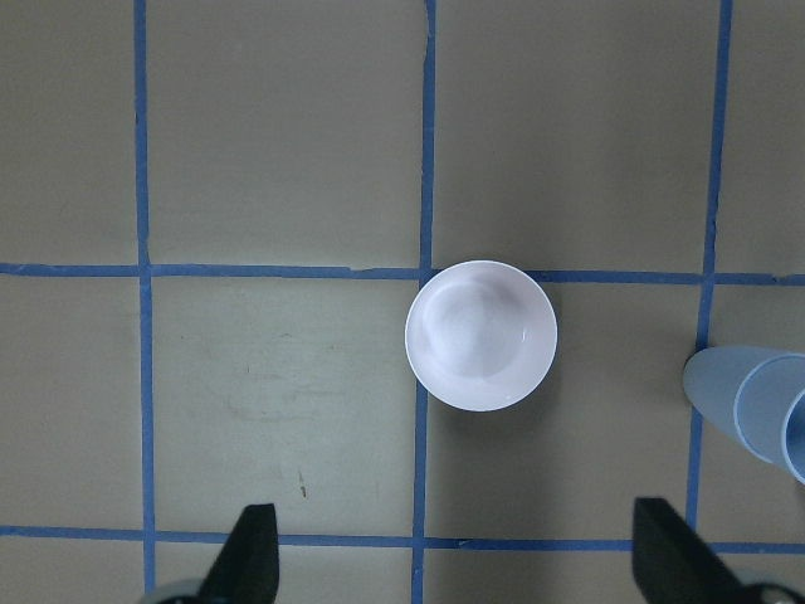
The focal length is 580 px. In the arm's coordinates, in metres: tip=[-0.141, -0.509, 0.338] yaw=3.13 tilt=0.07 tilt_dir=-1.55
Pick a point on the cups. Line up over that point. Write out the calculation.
Cups: at (755, 402)
Spot straight below the gripper: (425, 356)
Gap right in the picture ≈ 0.213 m
Gap up in the picture ≈ -0.022 m
Picture right, in the arm's axes = (cos(yaw), sin(yaw)) = (cos(3.13), sin(3.13)) = (-1.000, 0.012)
Picture up, in the arm's axes = (-sin(yaw), cos(yaw)) = (-0.012, -1.000)
Move = gap right × picture right + gap up × picture up = 0.213 × (-1.000, 0.012) + (-0.022) × (-0.012, -1.000) = (-0.213, 0.025) m
Target = tip + move = (-0.141, -0.509) + (-0.213, 0.025) = (-0.354, -0.484) m
Length of the move = √((-0.213)² + 0.025²) = 0.214 m
Lined up to begin with (within 0.02 m)? 0.214 ≥ 0.02, so no
